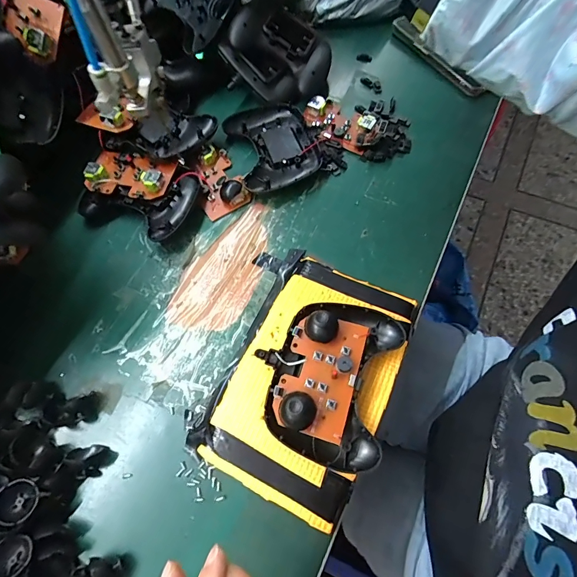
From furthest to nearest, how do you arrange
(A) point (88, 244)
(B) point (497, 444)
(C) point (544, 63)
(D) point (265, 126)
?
1. (D) point (265, 126)
2. (A) point (88, 244)
3. (C) point (544, 63)
4. (B) point (497, 444)

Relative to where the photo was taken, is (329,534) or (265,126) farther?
(265,126)

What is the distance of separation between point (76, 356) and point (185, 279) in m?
0.120

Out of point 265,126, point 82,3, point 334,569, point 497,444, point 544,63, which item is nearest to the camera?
point 82,3

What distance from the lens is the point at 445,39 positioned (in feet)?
1.025

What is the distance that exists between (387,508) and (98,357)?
348mm

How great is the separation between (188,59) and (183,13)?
57mm

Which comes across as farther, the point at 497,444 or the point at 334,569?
the point at 334,569

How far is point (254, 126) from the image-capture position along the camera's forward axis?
444 mm

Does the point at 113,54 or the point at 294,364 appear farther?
the point at 294,364

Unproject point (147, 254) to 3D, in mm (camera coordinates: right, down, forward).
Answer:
(-144, -35, 383)

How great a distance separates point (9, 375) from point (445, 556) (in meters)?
0.414

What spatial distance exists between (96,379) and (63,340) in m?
0.054

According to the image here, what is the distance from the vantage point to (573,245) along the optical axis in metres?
1.242

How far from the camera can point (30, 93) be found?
362mm

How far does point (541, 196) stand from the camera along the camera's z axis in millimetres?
1309

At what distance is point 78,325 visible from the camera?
1.166 feet

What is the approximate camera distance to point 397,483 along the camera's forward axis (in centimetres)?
42.6

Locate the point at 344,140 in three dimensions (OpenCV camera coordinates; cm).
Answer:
(6.3, -16.9, 42.7)

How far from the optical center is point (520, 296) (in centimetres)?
116.6

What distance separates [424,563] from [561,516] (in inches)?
9.17

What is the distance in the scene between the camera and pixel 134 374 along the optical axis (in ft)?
1.080

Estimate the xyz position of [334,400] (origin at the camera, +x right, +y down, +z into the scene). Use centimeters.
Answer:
(3.4, 8.3, 28.0)
